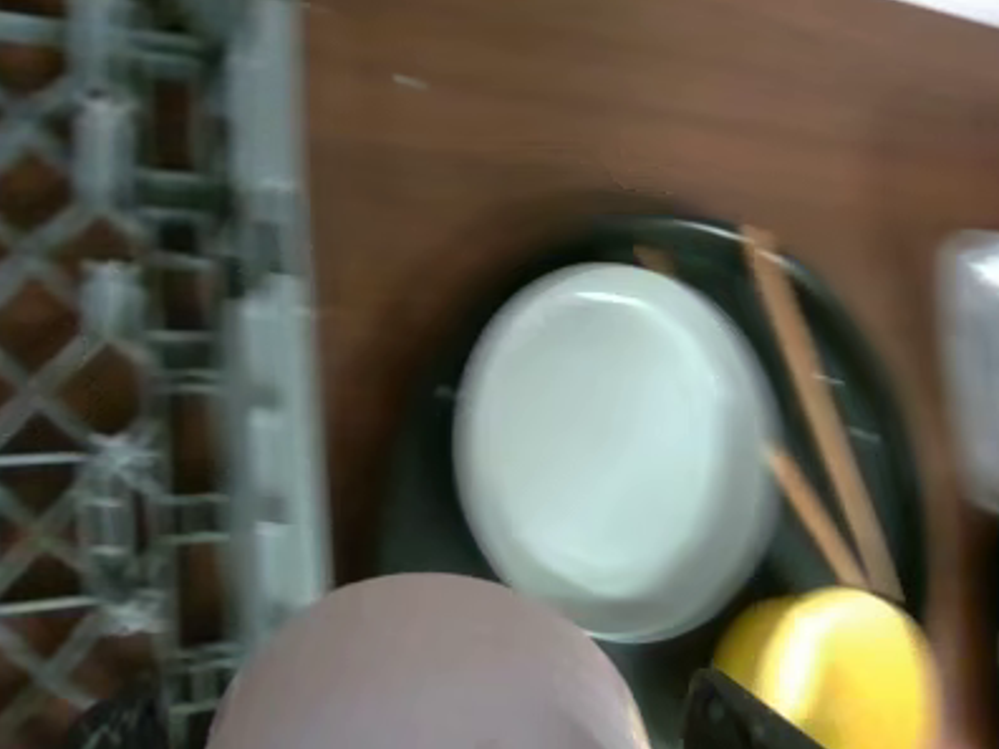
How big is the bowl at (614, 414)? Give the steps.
Real size ≈ 18.6 cm
Opposite edges: (616, 266), (616, 639)
Size in pixels = 639 - 266 = 373 px
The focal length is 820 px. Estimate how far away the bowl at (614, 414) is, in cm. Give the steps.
Distance = focal length × real size / size in pixels = 820 × 18.6 / 373 = 40.9 cm
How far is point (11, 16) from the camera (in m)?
0.32
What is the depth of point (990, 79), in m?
0.59
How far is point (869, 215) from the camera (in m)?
0.53
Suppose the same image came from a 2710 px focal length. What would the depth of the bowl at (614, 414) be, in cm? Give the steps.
Distance = focal length × real size / size in pixels = 2710 × 18.6 / 373 = 135.1 cm
